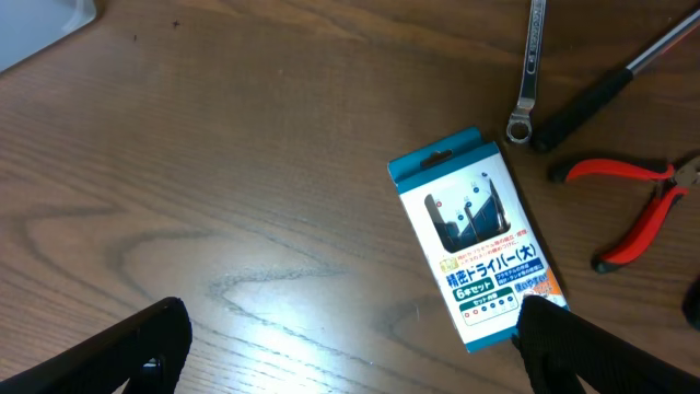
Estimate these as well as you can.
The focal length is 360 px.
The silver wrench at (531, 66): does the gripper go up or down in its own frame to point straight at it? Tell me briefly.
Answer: It's up.
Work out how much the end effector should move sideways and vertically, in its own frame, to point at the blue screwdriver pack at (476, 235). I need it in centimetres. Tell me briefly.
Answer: You'd move 9.0 centimetres to the right and 5.8 centimetres down.
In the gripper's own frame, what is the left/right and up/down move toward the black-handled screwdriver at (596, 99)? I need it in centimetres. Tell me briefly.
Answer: It's 17.9 centimetres to the right and 2.9 centimetres up.
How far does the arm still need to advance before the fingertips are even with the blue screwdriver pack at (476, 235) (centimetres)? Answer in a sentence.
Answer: Measured along the approach axis, the fingertips are short of the blue screwdriver pack at (476, 235) by 14.4 centimetres.
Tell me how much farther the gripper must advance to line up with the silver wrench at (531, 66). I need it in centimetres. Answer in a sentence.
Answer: The along-axis distance from the fingertips to the silver wrench at (531, 66) works out to 20.7 centimetres.
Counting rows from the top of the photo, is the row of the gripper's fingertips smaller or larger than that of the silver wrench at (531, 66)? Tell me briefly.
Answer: The row number is larger for the gripper's fingertips.
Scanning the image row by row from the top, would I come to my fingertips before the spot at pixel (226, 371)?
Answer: Yes.
